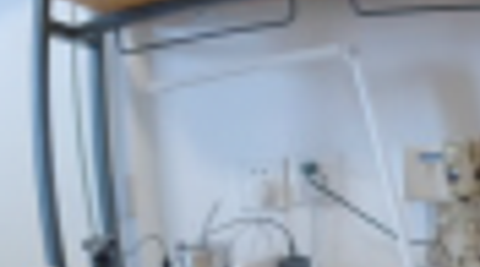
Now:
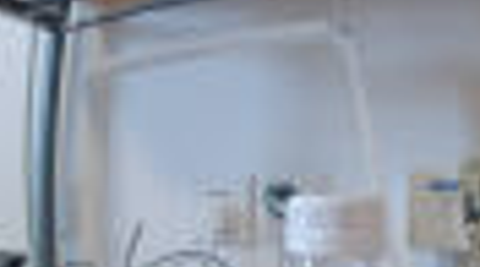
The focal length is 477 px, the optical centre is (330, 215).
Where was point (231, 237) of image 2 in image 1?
[273, 203]
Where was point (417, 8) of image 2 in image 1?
[399, 25]
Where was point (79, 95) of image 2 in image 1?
[124, 101]
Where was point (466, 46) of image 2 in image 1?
[436, 53]
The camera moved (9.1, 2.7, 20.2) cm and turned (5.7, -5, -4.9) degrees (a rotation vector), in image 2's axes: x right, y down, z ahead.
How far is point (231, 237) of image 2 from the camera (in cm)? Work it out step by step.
Same point in image 1: (273, 203)
Lens distortion: small
Corrected for the turn = (273, 203) rotated by (-5.7, 5, 4.9) degrees = (314, 247)
Disparity in x = 314 - 231 = 83 px
Pixels from centre = 314 - 330 = -16 px
Depth = (focal length * move right - pixels from centre * move ahead) / disparity = (477 * 9.1 - (-16) * 20.2) / 83 = (4340.7 - (-323.2)) / 83 = 4663.9 / 83 = 56.2 cm
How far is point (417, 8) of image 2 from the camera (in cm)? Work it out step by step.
Same point in image 1: (399, 25)
Lens distortion: too large to triangulate
Depth by eye: about 51.4 cm
